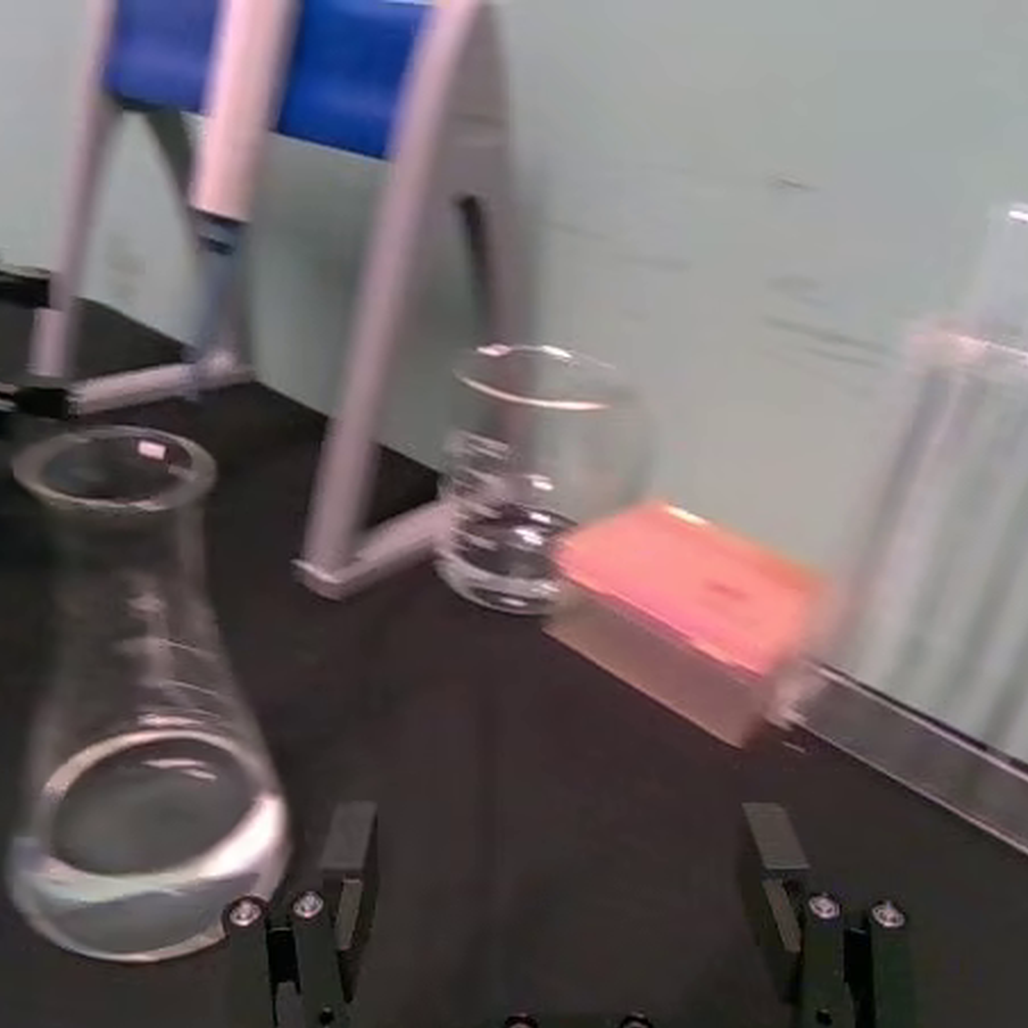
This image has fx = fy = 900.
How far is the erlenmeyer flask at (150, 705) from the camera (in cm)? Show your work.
Actual size ≈ 15.9 cm
Opposite edges: (150, 430), (150, 960)
Apparent size = 960 - 430 = 530 px
Distance from the camera = focal length * actual size / apparent size = 900 * 15.9 / 530 = 27.0 cm
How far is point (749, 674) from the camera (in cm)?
37.8
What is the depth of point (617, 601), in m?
0.413
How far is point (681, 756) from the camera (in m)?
0.384
